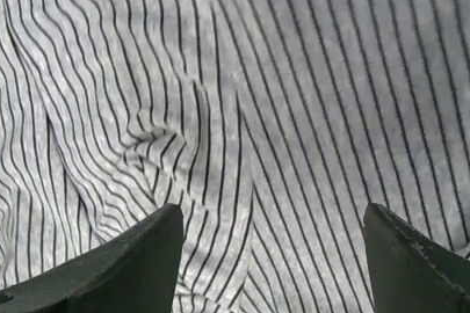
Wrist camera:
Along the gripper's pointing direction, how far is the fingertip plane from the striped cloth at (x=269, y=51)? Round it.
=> 5 centimetres
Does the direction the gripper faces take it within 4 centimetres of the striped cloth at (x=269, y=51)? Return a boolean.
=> true
